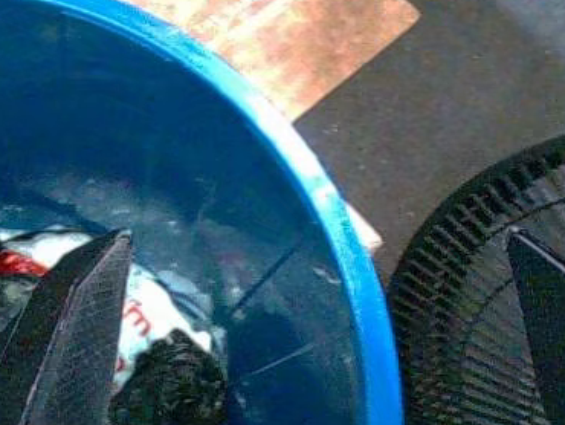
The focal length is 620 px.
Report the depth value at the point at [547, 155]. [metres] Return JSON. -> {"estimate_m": 0.271}
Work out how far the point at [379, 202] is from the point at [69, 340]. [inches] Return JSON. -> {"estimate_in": 31.6}
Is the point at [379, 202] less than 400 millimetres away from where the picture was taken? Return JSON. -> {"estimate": false}
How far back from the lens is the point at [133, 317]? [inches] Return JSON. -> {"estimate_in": 15.0}
